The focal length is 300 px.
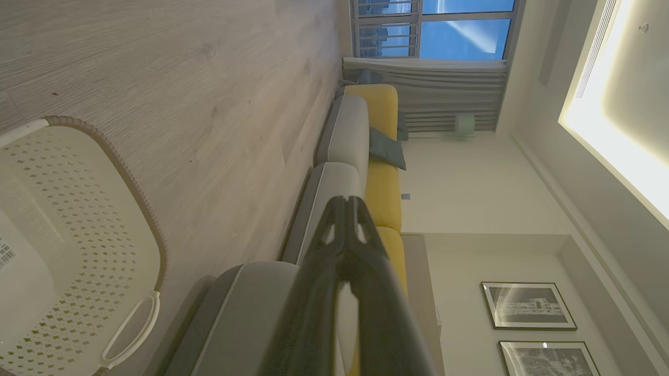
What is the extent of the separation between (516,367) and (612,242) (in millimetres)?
1301

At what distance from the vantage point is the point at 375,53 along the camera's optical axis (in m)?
3.82

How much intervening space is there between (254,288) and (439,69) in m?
3.63

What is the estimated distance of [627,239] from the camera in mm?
2091

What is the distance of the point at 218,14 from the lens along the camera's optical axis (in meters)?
0.90

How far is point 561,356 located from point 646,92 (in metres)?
2.34

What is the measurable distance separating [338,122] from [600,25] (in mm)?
2703

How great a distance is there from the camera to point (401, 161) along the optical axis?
3.04 metres

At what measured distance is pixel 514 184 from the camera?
3.08 m

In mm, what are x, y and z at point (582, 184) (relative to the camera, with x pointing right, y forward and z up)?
(2322, 2597, 22)

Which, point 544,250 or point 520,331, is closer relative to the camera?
point 520,331

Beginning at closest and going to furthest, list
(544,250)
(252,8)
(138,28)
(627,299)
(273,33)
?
(138,28) → (252,8) → (273,33) → (627,299) → (544,250)

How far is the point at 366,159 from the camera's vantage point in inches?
98.37

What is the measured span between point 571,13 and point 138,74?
3986mm

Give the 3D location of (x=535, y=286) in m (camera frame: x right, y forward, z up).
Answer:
(1.679, 2.411, -0.834)

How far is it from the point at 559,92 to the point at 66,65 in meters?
3.90

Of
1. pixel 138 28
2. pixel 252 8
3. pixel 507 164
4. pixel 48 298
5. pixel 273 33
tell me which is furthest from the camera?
pixel 507 164

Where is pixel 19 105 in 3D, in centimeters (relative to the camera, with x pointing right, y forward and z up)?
(-44.3, 41.6, 11.5)

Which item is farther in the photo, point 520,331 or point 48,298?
point 520,331

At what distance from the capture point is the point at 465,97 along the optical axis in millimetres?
3738

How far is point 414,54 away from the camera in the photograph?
3.75 m

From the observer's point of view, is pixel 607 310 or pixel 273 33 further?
pixel 607 310

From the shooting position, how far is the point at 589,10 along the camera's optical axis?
8.325 ft
